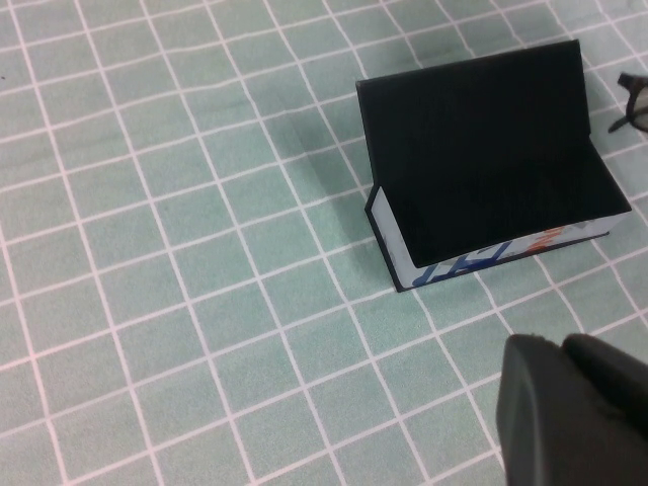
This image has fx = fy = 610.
**Could you estimate how far the surface at (27, 382) is from the camera? Spell it out.**
fourteen inches

**Need depth of the surface at (459, 382) from the camera. Spell it out.**
sixteen inches

**In this picture, how far from the camera is the surface at (317, 196)? Spell it out.**
seventeen inches

**How far does the surface at (146, 253) lie from the point of view of this shot? Spell it out.**
sixteen inches

**How far from the camera would you say the surface at (420, 146) is? Spell it out.**
sixteen inches

